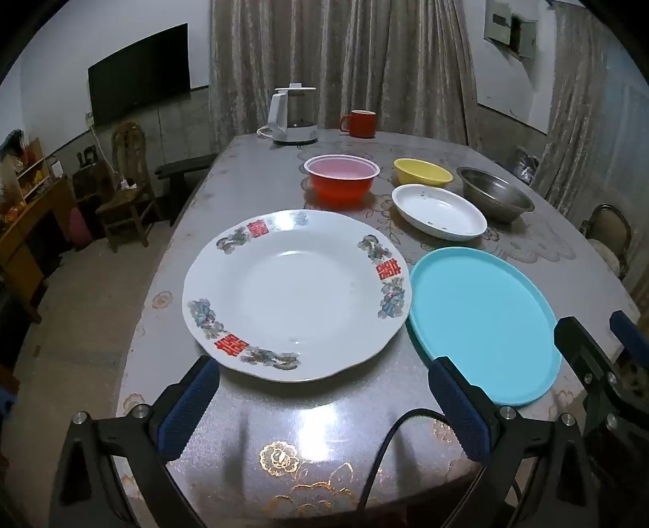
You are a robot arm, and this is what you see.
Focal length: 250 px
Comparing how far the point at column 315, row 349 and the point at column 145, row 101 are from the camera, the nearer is the point at column 315, row 349.
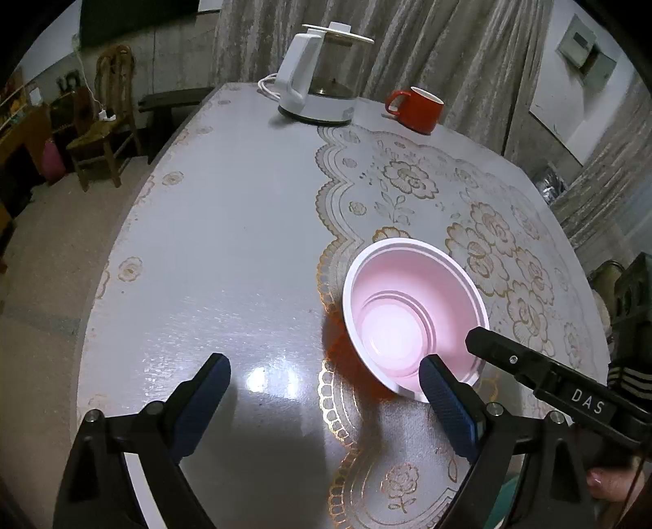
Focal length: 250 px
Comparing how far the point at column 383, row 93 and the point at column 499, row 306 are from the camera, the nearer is the point at column 499, row 306.
